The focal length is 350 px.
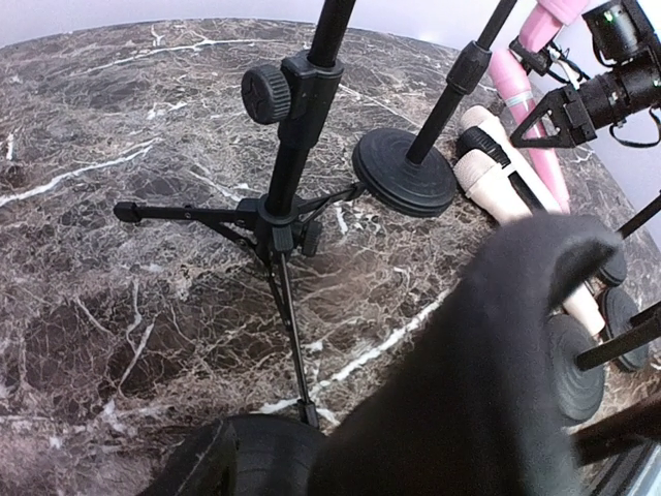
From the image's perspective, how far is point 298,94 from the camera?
11.6cm

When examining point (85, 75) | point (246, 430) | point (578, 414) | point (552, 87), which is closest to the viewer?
point (246, 430)

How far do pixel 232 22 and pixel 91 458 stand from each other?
538mm

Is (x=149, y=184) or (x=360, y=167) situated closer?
(x=149, y=184)

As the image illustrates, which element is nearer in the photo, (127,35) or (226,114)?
(226,114)

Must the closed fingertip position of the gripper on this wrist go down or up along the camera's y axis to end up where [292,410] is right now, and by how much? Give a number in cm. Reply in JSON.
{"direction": "down", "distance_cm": 4.4}

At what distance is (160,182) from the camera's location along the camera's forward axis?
0.260m

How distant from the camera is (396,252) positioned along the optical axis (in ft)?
0.935

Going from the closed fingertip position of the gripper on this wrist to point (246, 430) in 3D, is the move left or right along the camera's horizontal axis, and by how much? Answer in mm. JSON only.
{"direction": "left", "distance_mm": 44}

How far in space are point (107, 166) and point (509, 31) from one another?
0.871m

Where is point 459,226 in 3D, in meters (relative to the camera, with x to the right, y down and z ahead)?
(0.132, -0.022, 0.324)

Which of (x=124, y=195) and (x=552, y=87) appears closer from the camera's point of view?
(x=124, y=195)

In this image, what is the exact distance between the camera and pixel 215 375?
19.8 centimetres

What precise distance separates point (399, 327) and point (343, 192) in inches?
4.80

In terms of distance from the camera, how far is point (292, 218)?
0.624 feet

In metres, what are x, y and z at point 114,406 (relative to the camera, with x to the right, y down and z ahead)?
(-0.121, 0.092, 0.168)

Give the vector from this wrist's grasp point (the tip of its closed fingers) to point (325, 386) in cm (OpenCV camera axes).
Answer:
(0.0, 3.3, 12.0)

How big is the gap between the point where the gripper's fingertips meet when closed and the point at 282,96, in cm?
10.9

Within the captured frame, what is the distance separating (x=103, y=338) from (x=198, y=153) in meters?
0.171

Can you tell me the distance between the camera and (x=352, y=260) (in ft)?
0.884

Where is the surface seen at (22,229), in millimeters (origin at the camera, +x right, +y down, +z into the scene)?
(-228, -15, 202)

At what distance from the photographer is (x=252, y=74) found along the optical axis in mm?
111

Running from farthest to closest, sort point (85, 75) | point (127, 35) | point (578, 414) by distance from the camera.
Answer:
1. point (127, 35)
2. point (85, 75)
3. point (578, 414)

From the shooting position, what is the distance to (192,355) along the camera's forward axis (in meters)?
0.200

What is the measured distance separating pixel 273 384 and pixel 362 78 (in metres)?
0.389

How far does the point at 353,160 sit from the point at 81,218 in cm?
24.1

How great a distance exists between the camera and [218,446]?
7.3 cm
